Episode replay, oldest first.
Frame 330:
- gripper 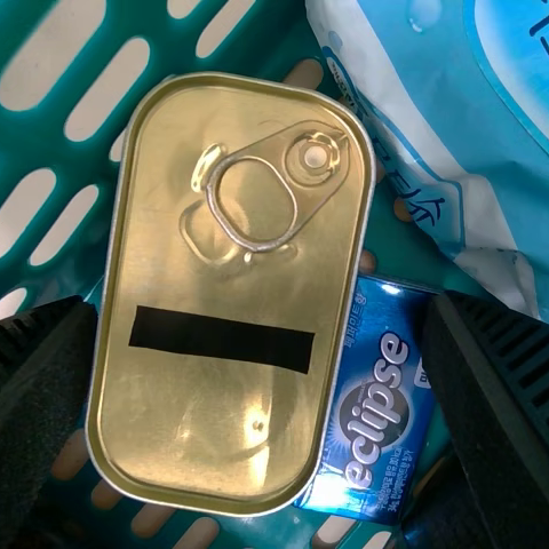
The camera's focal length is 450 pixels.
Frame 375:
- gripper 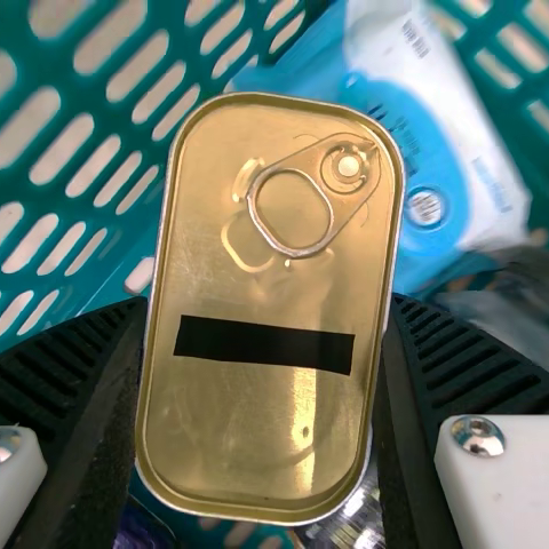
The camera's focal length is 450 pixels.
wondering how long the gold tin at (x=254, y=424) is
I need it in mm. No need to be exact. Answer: 107
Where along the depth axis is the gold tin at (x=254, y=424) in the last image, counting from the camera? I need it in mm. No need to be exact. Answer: 111
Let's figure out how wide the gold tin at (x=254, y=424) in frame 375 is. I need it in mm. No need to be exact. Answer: 60
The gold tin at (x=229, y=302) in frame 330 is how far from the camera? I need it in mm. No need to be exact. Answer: 104
